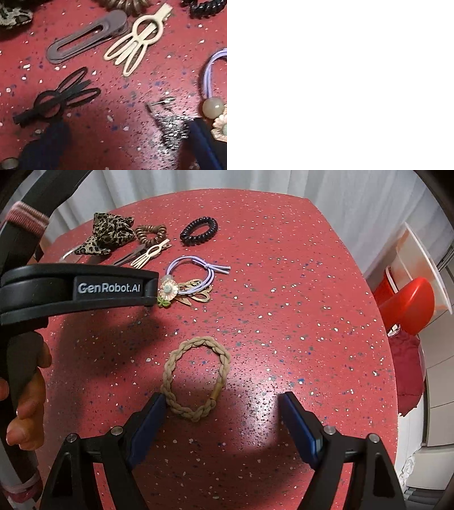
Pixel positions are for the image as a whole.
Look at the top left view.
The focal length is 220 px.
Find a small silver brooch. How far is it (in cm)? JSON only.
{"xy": [170, 130], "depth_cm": 12.3}
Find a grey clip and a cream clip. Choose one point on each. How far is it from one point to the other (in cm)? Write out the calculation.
Grey clip: pixel (87, 41), depth ≈ 13.7 cm
Cream clip: pixel (138, 43), depth ≈ 13.6 cm
Offset across the image ≈ 3.2 cm
Depth offset = 13.7 − 13.6 = 0.1 cm
Straight-line distance = √(offset across the image² + depth offset²) = √(3.2² + 0.1²) = 3.2 cm
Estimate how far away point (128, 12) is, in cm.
14.1
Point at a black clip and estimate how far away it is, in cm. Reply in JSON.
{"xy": [59, 100], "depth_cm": 12.5}
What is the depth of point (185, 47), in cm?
14.2
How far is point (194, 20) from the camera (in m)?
0.15
